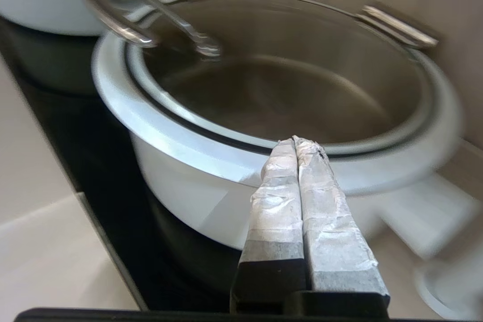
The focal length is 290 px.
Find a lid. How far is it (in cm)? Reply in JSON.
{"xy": [314, 78], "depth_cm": 43.6}
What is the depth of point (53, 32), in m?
0.479
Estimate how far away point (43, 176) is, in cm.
29.6
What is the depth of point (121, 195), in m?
0.293
